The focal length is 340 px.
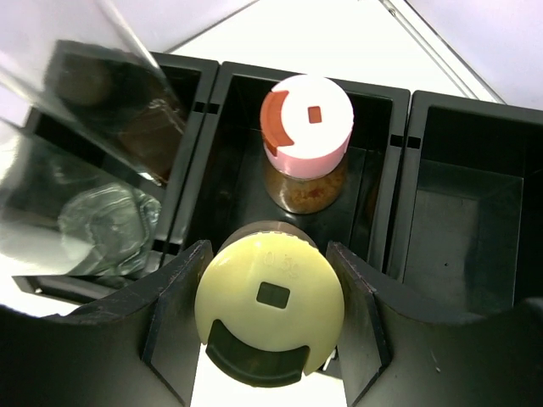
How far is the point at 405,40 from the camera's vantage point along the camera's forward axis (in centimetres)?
31.3

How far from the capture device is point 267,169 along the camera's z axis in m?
0.25

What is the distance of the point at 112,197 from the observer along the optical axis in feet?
0.70

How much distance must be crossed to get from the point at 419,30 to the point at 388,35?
3.4 cm

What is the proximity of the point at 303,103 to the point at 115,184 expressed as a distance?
0.437 ft

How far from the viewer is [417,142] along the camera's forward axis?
194 mm

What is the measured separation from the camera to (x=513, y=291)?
0.784 ft

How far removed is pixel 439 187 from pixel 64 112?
9.99 inches

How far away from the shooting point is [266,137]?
168 millimetres

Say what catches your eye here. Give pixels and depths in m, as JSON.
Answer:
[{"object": "black compartmented plastic tray", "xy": [395, 157], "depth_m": 0.191}, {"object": "cream-capped bottle", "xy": [270, 310], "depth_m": 0.102}]

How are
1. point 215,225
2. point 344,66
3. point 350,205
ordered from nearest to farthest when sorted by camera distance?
point 215,225, point 350,205, point 344,66

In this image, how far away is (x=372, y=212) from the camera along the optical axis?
195 mm

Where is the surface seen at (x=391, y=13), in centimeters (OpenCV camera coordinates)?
(12.1, -18.6, 32.6)

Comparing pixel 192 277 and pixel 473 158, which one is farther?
pixel 473 158

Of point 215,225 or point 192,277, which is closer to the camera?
point 192,277

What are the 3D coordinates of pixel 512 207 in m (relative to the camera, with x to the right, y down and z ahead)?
(0.186, 0.004, 0.252)

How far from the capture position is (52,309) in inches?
2.89

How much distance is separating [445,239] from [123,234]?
0.770ft
